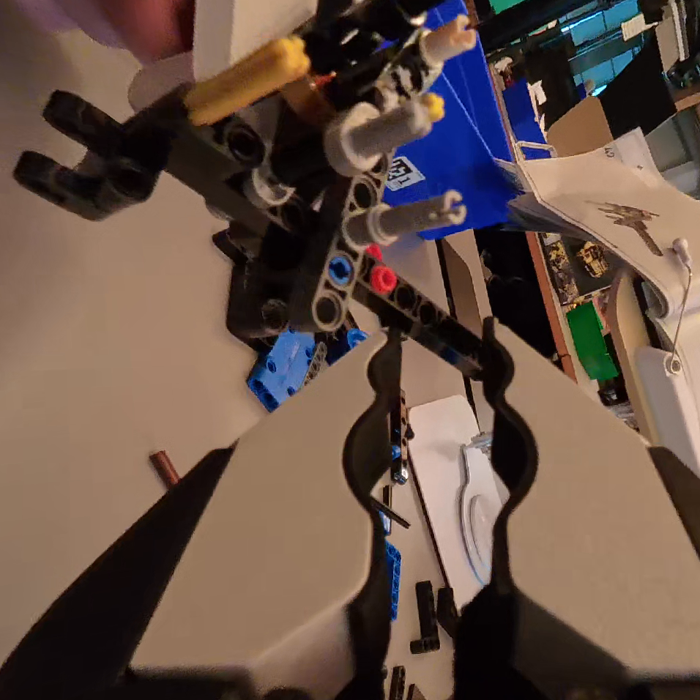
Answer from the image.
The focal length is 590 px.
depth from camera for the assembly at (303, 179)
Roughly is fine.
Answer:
4 inches
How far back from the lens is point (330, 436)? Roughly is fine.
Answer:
4 inches
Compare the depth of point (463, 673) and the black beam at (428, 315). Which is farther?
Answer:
Point (463, 673)
